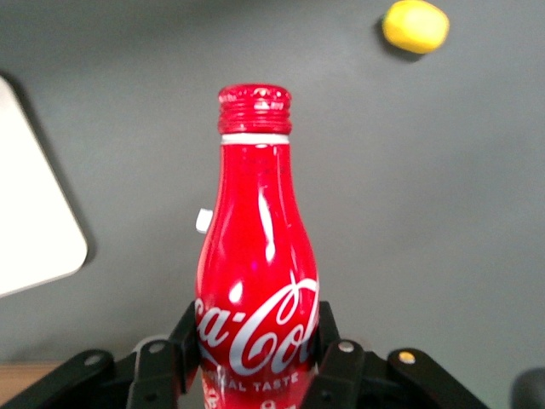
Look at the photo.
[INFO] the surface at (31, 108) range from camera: 40.0 cm
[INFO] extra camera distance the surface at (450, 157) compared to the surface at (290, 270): 37.0 cm
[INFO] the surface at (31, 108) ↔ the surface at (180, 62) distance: 19.0 cm
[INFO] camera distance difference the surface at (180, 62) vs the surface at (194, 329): 28.3 cm
